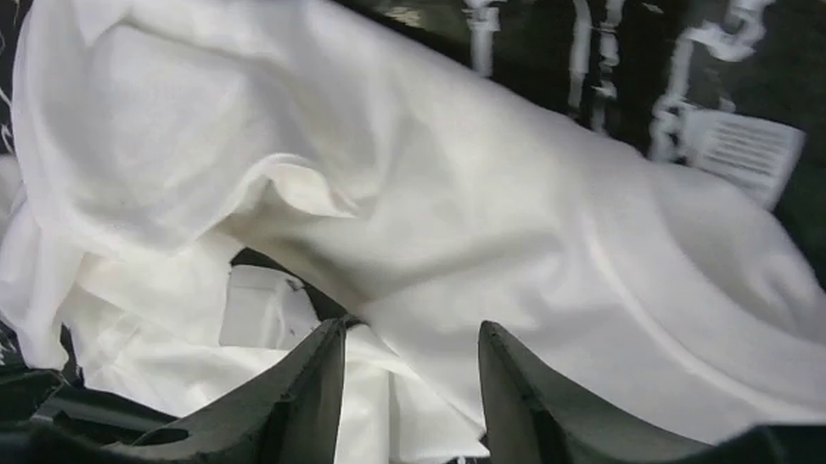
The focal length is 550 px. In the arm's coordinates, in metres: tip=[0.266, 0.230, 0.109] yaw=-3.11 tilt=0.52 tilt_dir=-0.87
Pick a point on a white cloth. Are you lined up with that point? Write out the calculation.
White cloth: pixel (446, 205)
Going straight down, the gripper lands at: (477, 229)
Gap right in the picture ≈ -0.014 m
Gap up in the picture ≈ 0.006 m
Picture right, in the arm's axes = (cos(yaw), sin(yaw)) = (cos(-3.11), sin(-3.11)) = (-1.000, -0.032)
Picture up, in the arm's axes = (-sin(yaw), cos(yaw)) = (0.032, -1.000)
Move = gap right × picture right + gap up × picture up = -0.014 × (-1.000, -0.032) + 0.006 × (0.032, -1.000) = (0.014, -0.006) m
New position = tip + move = (0.266, 0.230) + (0.014, -0.006) = (0.280, 0.224) m
Distance to move = √(0.014² + (-0.006)²) = 0.015 m
Lined up (within 0.02 m)? 0.015 < 0.02, so yes
